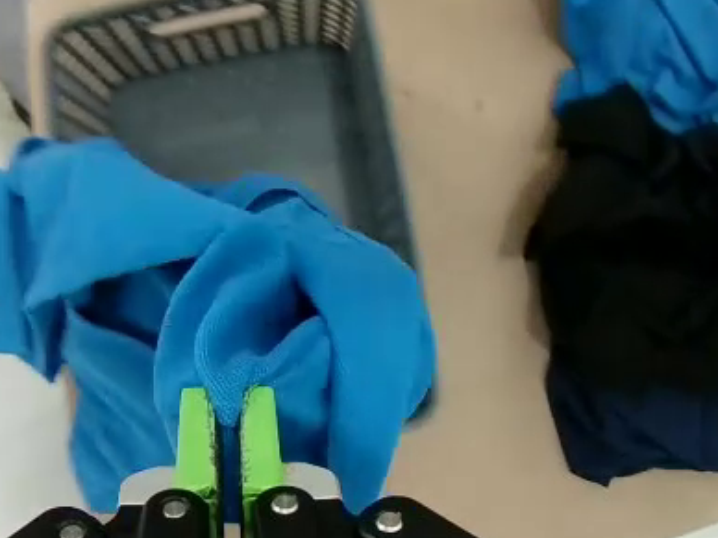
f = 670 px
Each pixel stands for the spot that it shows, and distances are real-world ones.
Q: How far apart, point to point, are the spot at pixel (139, 135) and the spot at pixel (259, 163)?
A: 10.2 cm.
Q: Range to the spot at pixel (139, 135)?
A: 51.8 cm.
Q: How much distance separates the camera from the spot at pixel (228, 50)?
A: 50.3 cm.
Q: What's the z-distance of the spot at pixel (259, 163) from the camera?
A: 52.2 cm.
Q: What's the z-distance of the spot at pixel (130, 102) from the camera?
A: 51.8 cm.
Q: Please tell me the depth of the spot at pixel (611, 32) as seen from the camera.
A: 49.3 cm.
Q: Say the depth of the spot at pixel (511, 513).
A: 52.9 cm.
Q: What's the depth of the spot at pixel (694, 368) in this frame?
A: 44.5 cm.
